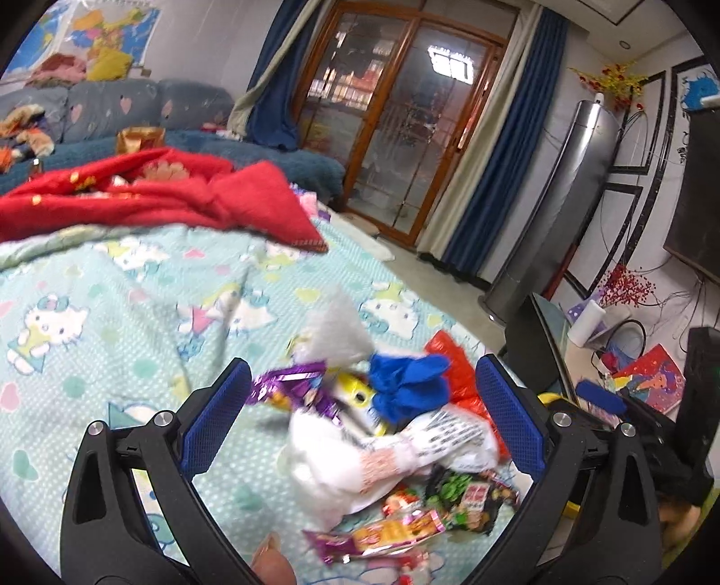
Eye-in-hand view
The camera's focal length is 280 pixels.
How far away does the point at <437, 422> sit from the point where this was shot?
=> 0.18 m
camera to the point at <474, 442> distance pls
=> 0.17 m
Is the point at <348, 163> nearer to the point the photo was taken from than the point at <538, 141>?
=> no
Quick one: the point at <262, 120> nearer the lens than the point at <322, 123>?
=> yes
What distance is the point at <384, 133> from the camera at?
=> 2.23 m
